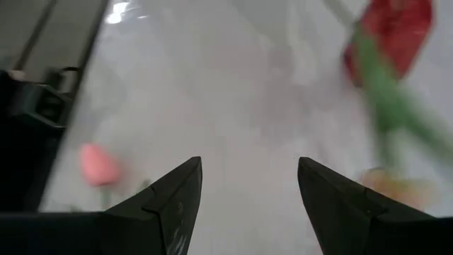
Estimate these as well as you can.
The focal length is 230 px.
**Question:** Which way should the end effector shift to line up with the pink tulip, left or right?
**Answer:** left

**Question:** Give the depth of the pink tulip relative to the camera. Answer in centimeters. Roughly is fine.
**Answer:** 23 cm

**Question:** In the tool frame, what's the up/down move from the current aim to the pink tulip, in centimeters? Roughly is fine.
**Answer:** down: 6 cm

